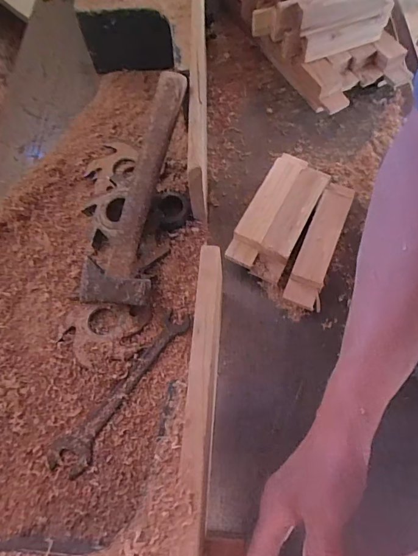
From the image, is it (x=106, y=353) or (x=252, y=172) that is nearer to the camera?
(x=106, y=353)

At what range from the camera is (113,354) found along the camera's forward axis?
471 mm

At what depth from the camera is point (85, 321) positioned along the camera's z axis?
0.491 m

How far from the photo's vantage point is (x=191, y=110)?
1.593 feet

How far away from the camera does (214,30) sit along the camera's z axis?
684mm

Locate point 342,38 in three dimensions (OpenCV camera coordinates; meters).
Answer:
(0.199, -0.357, 0.584)

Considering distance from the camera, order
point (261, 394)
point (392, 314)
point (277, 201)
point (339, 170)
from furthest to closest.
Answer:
1. point (339, 170)
2. point (277, 201)
3. point (261, 394)
4. point (392, 314)

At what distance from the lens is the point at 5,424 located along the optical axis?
1.473 feet

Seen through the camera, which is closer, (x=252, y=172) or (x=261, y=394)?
(x=261, y=394)

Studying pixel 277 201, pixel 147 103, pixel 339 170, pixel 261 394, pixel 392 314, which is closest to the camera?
pixel 392 314

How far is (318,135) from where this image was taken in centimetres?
61.0

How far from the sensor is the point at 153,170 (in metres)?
0.485

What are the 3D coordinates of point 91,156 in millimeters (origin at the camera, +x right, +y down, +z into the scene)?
(-178, -184, 592)

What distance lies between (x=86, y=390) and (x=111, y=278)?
13.6 centimetres

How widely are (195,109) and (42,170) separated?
256mm

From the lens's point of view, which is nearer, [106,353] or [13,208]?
[106,353]

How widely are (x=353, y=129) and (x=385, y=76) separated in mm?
103

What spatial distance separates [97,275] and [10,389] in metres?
0.169

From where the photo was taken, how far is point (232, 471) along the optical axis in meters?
0.427

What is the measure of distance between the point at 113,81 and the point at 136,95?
50 millimetres

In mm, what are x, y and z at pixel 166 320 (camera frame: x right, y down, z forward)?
(-53, 53, 491)

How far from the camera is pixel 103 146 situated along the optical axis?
1.973 feet

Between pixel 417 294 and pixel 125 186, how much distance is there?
1.249 feet
